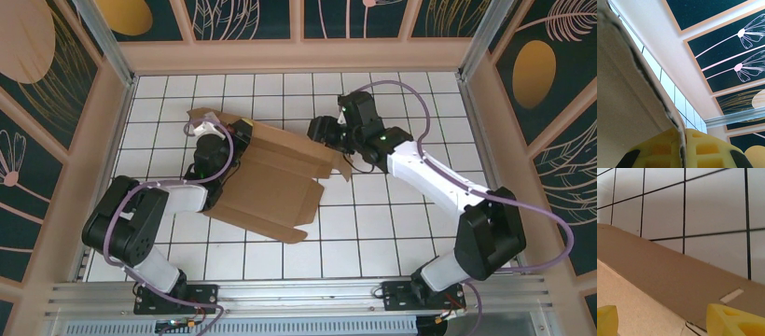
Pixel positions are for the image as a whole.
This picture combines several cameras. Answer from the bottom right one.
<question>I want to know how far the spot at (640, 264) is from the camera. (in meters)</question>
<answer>roughly 0.191m</answer>
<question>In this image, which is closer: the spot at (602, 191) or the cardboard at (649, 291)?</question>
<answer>the cardboard at (649, 291)</answer>
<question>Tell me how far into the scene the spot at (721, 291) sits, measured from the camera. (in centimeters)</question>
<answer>roughly 17.7cm</answer>
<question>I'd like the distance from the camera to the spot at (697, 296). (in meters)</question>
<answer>roughly 0.151m</answer>
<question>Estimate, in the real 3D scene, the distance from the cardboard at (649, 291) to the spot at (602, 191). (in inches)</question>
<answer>roughly 16.2in</answer>
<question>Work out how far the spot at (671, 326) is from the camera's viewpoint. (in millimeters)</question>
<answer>roughly 122mm</answer>
